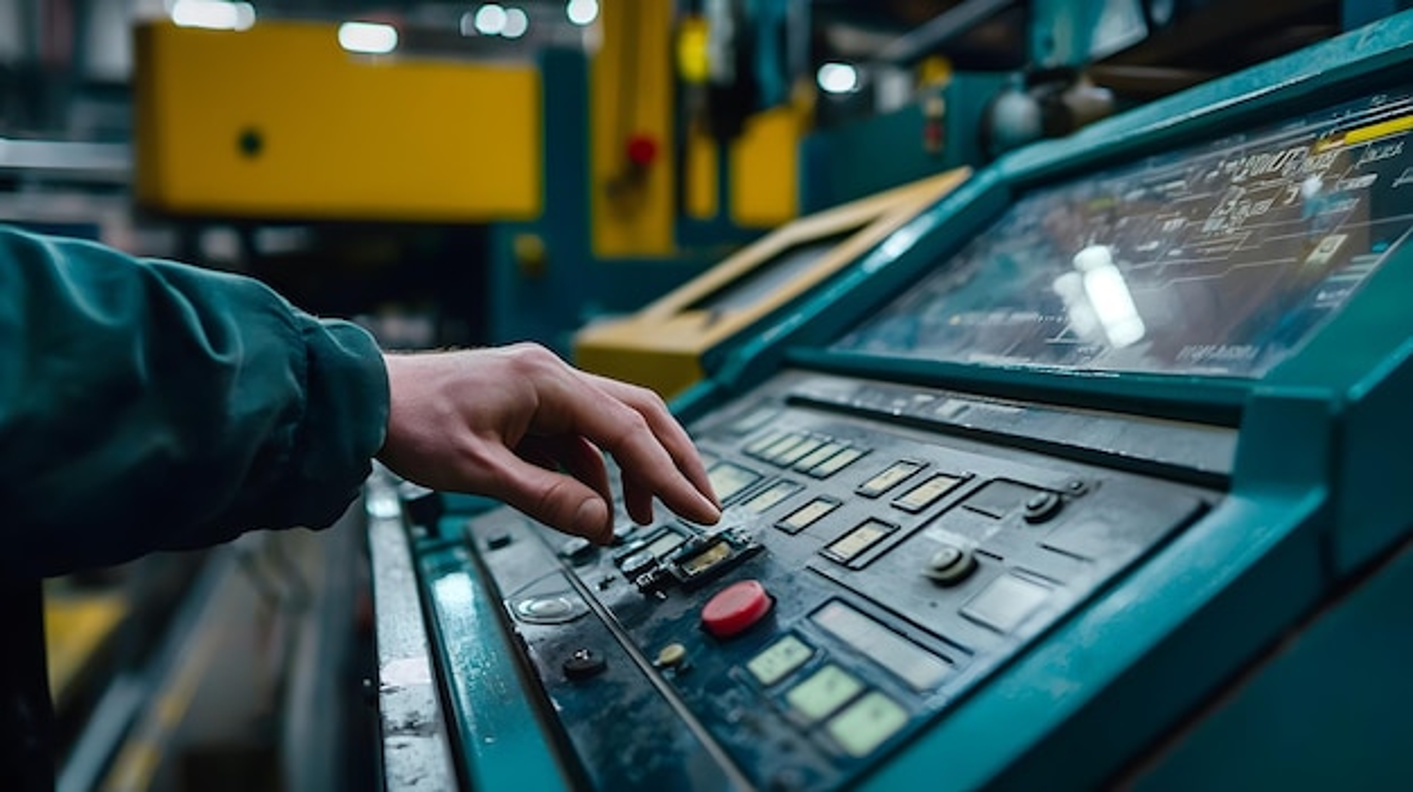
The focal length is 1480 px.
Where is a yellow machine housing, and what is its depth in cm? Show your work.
Location: (330, 129)
Edge pixels: (136, 107), (538, 152)
Size in pixels = √((538 − 136)² + (152 − 107)²) = 405 px
Physical size ≈ 130.0 cm
Distance from the camera = focal length × physical size ÷ size in pixels = 1480 × 130.0 ÷ 405 = 475.1 cm
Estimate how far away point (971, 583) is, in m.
1.84
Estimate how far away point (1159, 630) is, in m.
1.59
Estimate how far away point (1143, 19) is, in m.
3.44
